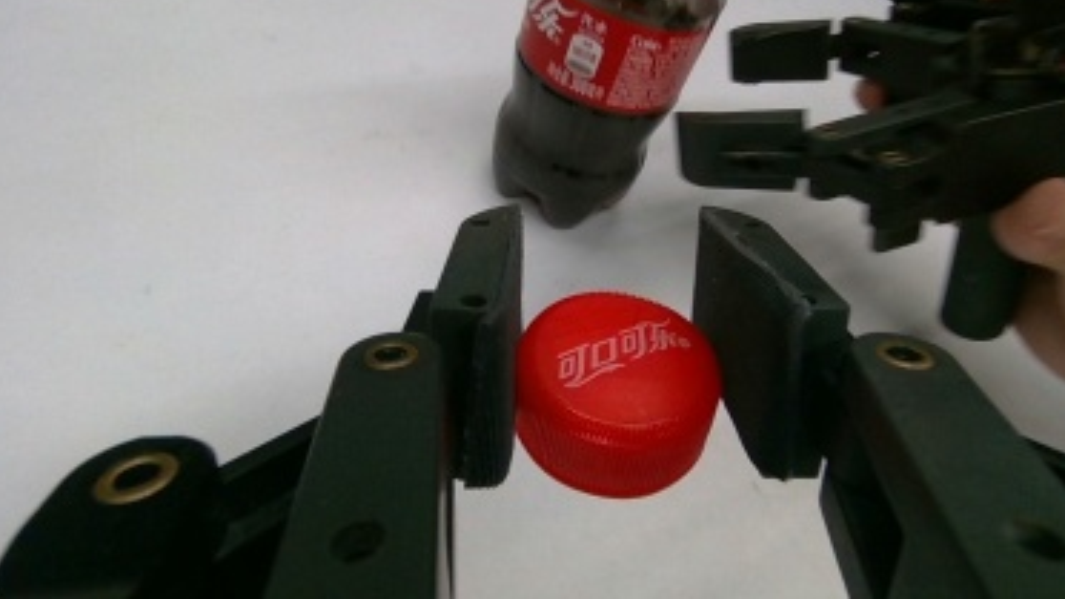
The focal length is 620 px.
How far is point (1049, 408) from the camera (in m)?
0.276
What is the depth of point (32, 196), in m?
0.200
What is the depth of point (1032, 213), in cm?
16.0
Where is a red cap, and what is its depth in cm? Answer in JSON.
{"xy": [616, 391], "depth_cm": 8.9}
